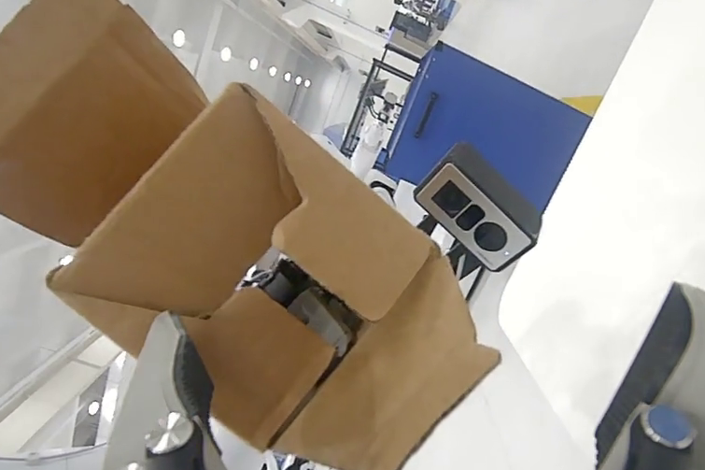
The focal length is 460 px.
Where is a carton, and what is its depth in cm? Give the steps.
Pixel: (77, 130)
Edges: (120, 345), (303, 132)
Size in pixels = √((303 - 120)² + (345 - 132)²) = 281 px
Physical size ≈ 8.4 cm
Distance from the camera = focal length · physical size / size in pixels = 460 · 8.4 / 281 = 13.8 cm
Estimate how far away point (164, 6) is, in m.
5.279
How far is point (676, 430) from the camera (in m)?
0.073
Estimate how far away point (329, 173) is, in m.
0.137
